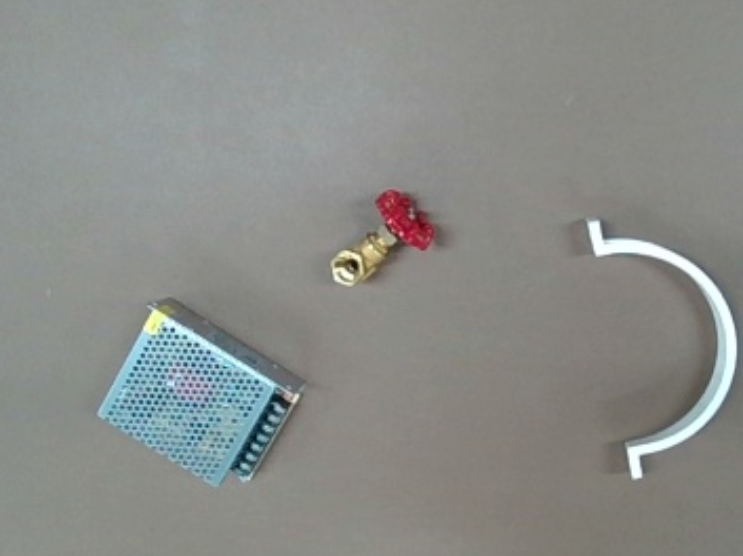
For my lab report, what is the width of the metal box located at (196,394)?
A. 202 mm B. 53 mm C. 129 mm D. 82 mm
C

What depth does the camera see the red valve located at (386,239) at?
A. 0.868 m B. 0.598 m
B

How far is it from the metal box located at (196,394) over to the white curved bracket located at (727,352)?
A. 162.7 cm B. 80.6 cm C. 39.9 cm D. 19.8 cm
C

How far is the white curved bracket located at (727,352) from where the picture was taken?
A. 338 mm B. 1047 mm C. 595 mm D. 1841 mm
C

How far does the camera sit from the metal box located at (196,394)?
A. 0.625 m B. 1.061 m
A

